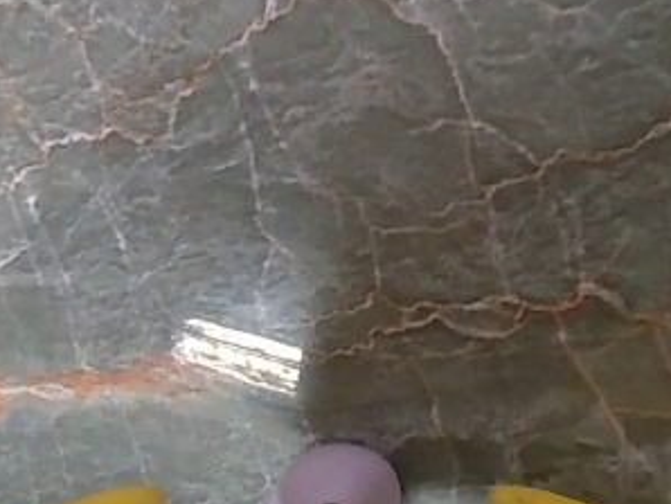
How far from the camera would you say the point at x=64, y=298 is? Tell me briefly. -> Around 11.6 centimeters.
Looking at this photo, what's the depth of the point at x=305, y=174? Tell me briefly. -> Its depth is about 9.7 centimeters.
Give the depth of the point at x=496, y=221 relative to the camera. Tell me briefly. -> Roughly 9.0 centimeters from the viewpoint.
